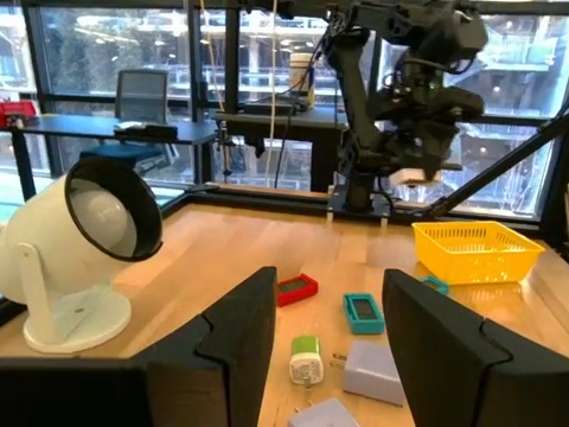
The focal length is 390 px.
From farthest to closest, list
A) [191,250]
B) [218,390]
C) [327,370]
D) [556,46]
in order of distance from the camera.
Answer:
[556,46] → [191,250] → [327,370] → [218,390]

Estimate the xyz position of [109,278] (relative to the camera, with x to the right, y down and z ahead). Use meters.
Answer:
(-0.171, 0.063, 0.376)

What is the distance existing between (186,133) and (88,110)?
167.6 cm

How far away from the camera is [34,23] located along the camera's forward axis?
3253 millimetres

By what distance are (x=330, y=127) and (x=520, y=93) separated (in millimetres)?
2430

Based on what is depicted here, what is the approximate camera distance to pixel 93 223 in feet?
1.173

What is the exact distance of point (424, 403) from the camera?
0.254ft

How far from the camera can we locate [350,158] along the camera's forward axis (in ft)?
2.408

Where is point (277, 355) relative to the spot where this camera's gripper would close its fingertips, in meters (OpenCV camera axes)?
(-0.019, 0.123, 0.278)

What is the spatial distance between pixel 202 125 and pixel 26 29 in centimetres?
201.7

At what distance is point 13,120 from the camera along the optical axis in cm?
240.5

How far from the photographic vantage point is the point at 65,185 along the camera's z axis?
1.071 ft

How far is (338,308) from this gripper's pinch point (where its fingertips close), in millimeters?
376

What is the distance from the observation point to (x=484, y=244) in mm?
621

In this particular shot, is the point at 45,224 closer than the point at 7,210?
Yes

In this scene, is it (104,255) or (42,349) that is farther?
(42,349)

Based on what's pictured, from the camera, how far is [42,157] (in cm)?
353.9

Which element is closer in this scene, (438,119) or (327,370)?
(327,370)

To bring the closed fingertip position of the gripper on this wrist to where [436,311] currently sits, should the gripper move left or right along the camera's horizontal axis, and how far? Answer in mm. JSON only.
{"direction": "right", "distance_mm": 18}

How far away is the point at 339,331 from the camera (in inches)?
16.79

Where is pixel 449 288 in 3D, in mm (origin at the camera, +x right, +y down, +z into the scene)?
(229, 104, 522)

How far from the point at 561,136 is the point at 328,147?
1.965 feet

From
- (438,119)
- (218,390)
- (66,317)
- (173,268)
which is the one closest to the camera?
(218,390)

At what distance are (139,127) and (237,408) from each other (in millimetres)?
2302

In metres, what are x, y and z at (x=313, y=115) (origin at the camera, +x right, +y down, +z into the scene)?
(0.094, -0.316, 1.241)

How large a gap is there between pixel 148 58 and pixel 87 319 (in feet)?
10.693

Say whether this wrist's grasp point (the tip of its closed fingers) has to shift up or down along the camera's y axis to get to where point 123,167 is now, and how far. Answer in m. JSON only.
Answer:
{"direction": "up", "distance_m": 0.067}
